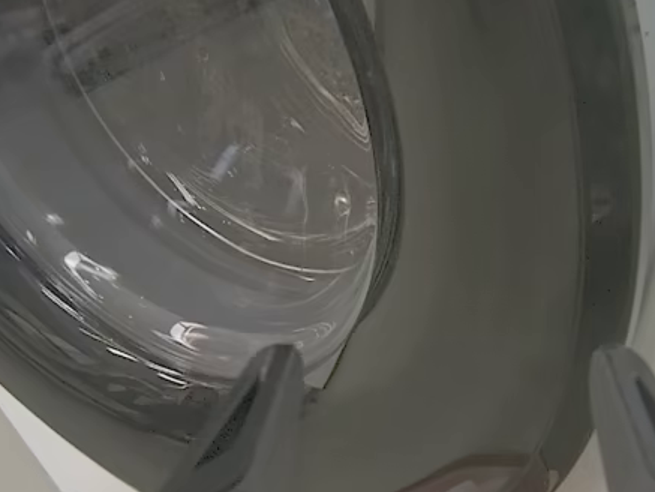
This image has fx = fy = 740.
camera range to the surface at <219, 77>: 297 mm
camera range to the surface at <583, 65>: 158 mm
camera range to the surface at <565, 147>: 169 mm
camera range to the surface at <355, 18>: 191 mm
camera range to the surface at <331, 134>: 277 mm
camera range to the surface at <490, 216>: 194 mm
